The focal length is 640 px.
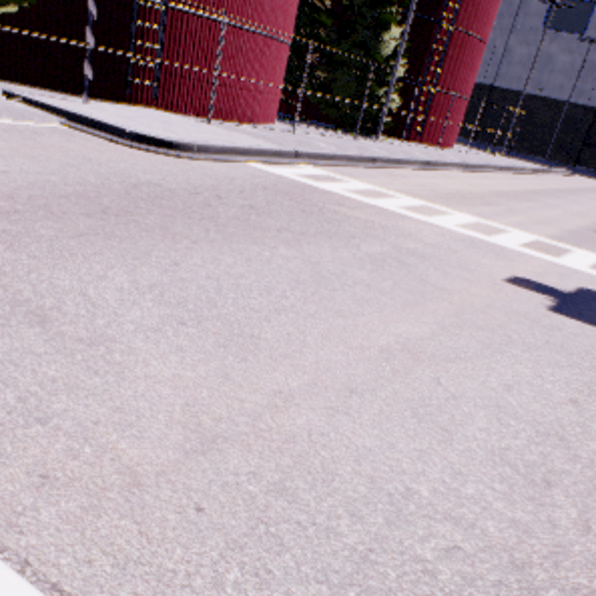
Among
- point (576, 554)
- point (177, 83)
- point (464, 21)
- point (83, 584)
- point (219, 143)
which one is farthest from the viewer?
point (464, 21)

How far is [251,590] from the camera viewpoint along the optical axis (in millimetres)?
2609

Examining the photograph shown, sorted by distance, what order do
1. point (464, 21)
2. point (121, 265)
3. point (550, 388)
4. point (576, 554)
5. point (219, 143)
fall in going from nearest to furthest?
1. point (576, 554)
2. point (550, 388)
3. point (121, 265)
4. point (219, 143)
5. point (464, 21)

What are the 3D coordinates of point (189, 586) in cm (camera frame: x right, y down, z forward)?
(-47, 124, 255)

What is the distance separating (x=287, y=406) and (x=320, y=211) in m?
8.12

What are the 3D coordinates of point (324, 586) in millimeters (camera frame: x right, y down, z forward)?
(122, 1327, 2740)

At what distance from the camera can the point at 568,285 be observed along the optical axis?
430 inches

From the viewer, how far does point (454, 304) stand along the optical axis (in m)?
8.15

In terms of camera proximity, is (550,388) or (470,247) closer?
(550,388)

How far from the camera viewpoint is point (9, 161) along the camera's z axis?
10.2 metres

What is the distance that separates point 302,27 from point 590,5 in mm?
41974

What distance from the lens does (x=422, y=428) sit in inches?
180

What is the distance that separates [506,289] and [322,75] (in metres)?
29.8

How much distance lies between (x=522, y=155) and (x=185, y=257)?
65.6 metres

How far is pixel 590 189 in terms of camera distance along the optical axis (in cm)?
3960

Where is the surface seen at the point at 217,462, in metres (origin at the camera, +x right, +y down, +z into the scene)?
(-0.46, 0.95, 3.54)

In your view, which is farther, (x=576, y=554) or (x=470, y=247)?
(x=470, y=247)

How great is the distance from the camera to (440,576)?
9.85 ft

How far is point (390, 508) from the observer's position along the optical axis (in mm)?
3485

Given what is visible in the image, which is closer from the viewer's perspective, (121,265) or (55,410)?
(55,410)

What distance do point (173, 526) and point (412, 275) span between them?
6.65 m

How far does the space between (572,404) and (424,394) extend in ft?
5.04

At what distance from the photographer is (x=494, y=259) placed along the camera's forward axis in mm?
11621
